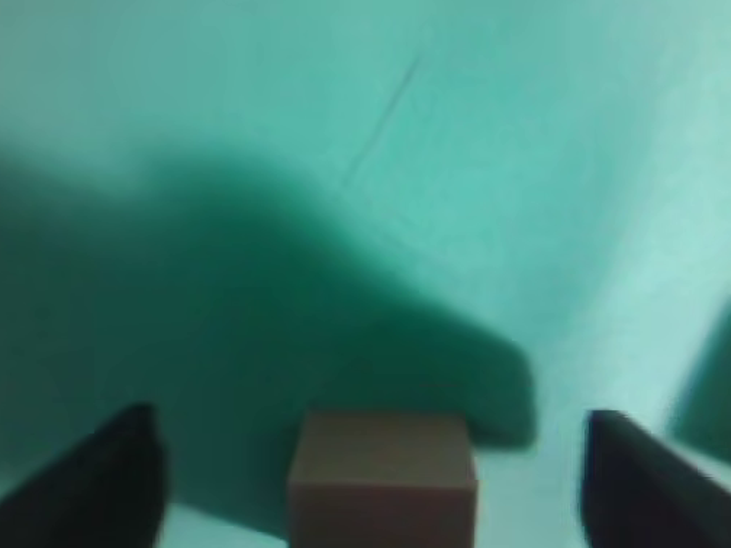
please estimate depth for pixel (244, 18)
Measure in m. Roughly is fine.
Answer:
0.12
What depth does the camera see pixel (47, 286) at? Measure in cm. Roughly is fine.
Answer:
13
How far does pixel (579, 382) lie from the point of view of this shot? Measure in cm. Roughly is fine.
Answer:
13
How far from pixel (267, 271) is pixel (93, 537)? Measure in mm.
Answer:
54
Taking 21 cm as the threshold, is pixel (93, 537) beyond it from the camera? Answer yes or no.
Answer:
no
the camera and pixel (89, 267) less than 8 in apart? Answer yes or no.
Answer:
yes
